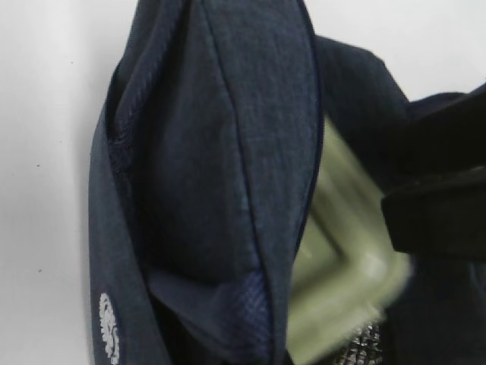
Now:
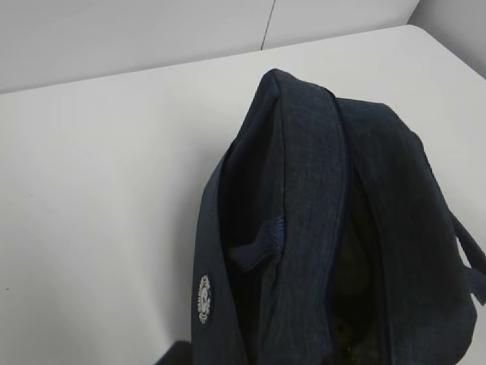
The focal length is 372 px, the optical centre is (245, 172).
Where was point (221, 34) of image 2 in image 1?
out of view
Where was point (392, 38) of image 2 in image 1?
out of view
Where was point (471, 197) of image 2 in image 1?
out of view
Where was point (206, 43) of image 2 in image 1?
out of view
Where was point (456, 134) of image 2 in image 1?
out of view
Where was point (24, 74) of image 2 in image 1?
out of view
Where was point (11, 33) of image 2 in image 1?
out of view
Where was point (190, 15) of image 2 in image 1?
out of view
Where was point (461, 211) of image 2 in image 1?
out of view
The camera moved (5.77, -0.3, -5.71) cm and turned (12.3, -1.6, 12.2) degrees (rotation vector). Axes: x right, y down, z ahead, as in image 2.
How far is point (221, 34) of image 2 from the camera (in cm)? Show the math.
Match in image 1: out of view, so can't triangulate
Depth by eye ≈ 53.3 cm
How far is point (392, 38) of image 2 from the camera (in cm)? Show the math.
Match in image 1: out of view, so can't triangulate
Depth by eye ≈ 64.4 cm
